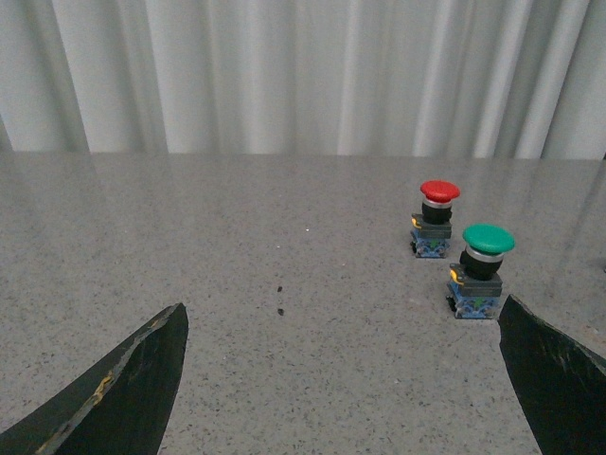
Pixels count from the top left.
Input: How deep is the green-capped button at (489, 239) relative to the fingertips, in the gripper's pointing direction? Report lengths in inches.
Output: ~6.8 in
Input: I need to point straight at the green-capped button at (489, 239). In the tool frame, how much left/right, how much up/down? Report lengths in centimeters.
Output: right: 13.6 cm and down: 8.1 cm
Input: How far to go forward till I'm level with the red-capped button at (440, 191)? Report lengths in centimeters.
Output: ~26.4 cm
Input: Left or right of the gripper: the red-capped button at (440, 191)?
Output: right
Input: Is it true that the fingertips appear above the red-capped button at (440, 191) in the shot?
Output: no
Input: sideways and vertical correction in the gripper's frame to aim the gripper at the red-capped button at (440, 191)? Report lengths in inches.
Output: right: 5.0 in and down: 3.2 in
